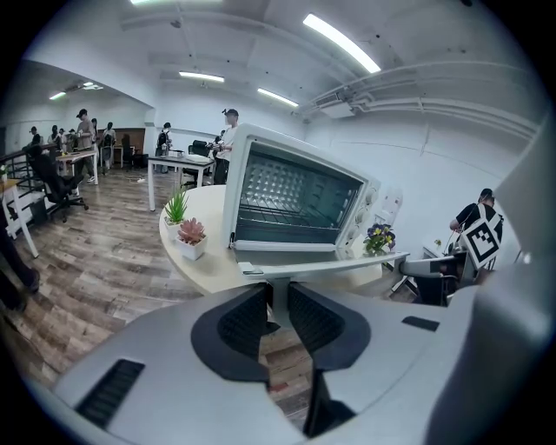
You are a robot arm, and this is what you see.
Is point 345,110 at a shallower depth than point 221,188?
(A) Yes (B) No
B
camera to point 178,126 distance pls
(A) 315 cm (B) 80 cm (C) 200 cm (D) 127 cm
A
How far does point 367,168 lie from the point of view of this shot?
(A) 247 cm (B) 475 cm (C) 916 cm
A
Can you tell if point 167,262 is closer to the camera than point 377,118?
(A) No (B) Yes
B
